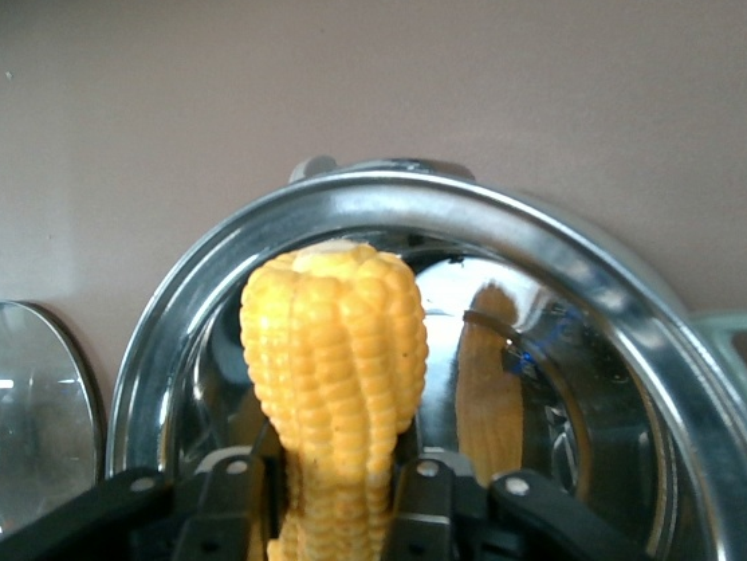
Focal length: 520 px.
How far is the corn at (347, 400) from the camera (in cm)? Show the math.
Physical size ≈ 4.0 cm
Edge pixels: (258, 400), (420, 400)
Size in the image = 420 - 258 = 162 px
Distance = focal length · physical size / size in the image = 520 · 4.0 / 162 = 12.8 cm
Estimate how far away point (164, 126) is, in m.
0.401
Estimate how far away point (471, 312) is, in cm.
21.4
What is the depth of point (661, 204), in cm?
25.6
